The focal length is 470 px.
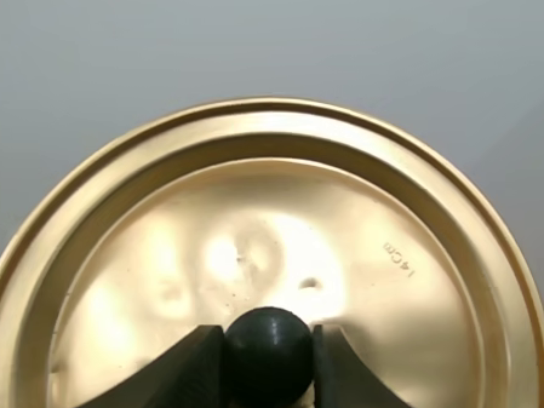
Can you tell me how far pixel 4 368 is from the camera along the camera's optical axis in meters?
0.137

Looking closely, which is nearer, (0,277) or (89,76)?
(0,277)

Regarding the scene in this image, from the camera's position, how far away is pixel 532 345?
0.425 feet

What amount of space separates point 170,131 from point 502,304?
118 mm

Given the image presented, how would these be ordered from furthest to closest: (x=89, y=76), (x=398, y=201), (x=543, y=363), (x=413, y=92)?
(x=413, y=92), (x=89, y=76), (x=398, y=201), (x=543, y=363)

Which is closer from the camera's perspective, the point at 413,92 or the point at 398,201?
the point at 398,201

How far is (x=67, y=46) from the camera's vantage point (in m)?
0.387

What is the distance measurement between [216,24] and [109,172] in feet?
0.915

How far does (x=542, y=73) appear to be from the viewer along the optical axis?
45.4cm

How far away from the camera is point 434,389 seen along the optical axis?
0.135 m

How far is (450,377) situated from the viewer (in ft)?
0.447

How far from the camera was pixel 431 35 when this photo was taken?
0.427 m

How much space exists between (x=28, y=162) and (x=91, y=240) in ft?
1.001

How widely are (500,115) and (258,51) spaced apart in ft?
0.834

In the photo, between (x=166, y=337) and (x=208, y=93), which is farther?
(x=208, y=93)

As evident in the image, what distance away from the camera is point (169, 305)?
0.147 metres

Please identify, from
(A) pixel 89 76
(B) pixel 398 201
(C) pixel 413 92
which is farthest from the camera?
(C) pixel 413 92

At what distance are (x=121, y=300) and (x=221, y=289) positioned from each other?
3.0cm

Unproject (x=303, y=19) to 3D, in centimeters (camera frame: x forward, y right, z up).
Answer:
(40.7, 2.7, 15.6)

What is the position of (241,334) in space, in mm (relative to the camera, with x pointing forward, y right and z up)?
(124, -8, -35)

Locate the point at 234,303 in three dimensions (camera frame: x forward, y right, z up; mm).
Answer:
(146, -11, -31)

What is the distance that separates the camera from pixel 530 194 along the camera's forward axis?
0.508 metres

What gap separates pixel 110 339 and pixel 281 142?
81mm
